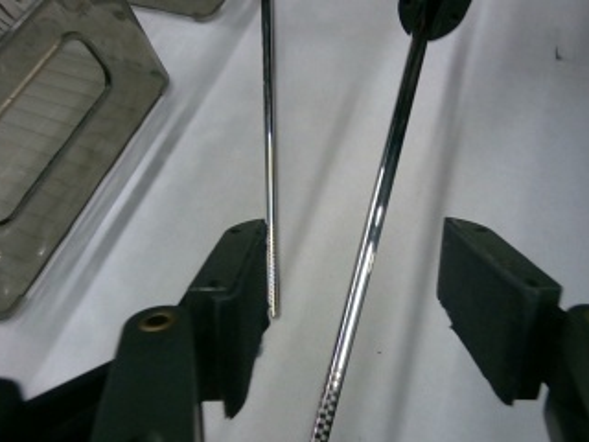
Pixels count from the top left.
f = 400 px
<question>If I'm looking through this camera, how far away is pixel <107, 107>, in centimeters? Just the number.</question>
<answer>19.4</answer>
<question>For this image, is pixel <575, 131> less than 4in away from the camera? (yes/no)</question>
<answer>no</answer>
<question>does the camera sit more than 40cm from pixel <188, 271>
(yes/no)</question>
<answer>no</answer>
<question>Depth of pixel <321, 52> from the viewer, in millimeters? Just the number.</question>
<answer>225</answer>
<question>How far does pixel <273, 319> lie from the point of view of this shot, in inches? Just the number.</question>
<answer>6.5</answer>
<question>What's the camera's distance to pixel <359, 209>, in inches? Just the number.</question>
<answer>7.1</answer>
